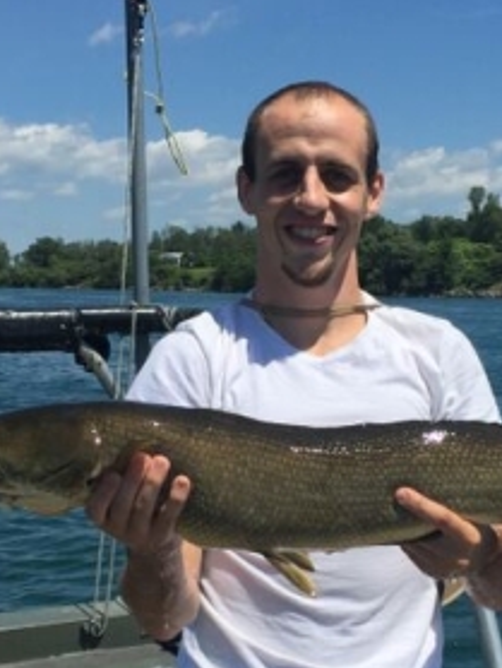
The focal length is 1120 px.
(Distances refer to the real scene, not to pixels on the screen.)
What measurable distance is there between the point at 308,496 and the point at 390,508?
8.2 inches

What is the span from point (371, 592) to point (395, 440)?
375mm

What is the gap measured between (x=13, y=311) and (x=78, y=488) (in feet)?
8.61

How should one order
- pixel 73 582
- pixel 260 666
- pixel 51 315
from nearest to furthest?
pixel 260 666
pixel 51 315
pixel 73 582

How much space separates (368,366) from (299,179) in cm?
47

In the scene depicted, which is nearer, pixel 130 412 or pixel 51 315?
pixel 130 412

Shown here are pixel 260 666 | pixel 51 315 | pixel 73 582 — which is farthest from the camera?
pixel 73 582

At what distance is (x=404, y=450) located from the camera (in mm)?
2708

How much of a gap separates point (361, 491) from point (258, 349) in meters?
0.42

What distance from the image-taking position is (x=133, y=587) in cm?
247

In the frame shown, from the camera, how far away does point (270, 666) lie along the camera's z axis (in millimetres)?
2404

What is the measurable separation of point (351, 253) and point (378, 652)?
0.94 meters

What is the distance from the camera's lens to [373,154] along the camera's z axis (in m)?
2.80

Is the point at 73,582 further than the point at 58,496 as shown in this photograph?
Yes

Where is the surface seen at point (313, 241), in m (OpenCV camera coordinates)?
(0.15, -0.21, 2.64)

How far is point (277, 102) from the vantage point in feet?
8.87

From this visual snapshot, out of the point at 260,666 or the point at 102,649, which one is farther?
the point at 102,649

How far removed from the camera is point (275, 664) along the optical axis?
2.40 metres

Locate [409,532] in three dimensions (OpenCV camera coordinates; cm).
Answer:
(38, 48, 268)

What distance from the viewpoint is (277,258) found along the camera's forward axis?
2.69m

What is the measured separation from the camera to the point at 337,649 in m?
2.43

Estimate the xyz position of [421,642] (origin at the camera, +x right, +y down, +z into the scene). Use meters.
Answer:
(0.39, 0.71, 2.53)

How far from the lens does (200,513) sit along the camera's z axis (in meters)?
2.65
